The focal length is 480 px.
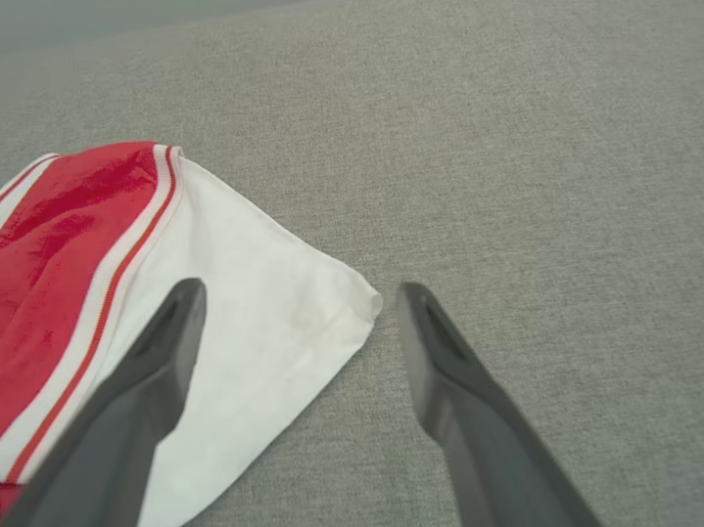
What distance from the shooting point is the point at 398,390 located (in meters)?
0.179

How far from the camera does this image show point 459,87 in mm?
274

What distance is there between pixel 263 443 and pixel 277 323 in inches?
1.78

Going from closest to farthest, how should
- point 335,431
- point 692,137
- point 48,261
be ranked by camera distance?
1. point 335,431
2. point 48,261
3. point 692,137

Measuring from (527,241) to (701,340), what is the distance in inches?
2.69

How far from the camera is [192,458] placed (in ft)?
0.538

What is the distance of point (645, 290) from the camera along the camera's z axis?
7.86 inches

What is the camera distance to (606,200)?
225 mm

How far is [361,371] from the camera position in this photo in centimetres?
18.3

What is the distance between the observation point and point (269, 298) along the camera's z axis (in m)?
0.194

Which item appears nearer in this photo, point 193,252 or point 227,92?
point 193,252

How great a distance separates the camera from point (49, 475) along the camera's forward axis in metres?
0.057

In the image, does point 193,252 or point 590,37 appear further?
point 590,37

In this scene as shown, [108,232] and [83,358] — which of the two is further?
[108,232]

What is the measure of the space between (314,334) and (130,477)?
0.124 metres

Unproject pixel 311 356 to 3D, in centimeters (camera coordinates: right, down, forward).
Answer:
(-1.6, 3.6, 18.4)

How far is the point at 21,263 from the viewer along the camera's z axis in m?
0.199

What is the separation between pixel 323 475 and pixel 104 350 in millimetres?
96

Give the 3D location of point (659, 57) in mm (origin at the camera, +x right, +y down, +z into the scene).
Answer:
(173, -117, 290)

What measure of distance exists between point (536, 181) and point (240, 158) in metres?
0.143

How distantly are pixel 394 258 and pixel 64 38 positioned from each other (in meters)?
0.592

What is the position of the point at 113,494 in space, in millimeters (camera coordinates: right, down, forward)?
(-31, 30, 59)

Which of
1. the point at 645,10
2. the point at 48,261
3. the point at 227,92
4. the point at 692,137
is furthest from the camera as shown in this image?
the point at 645,10
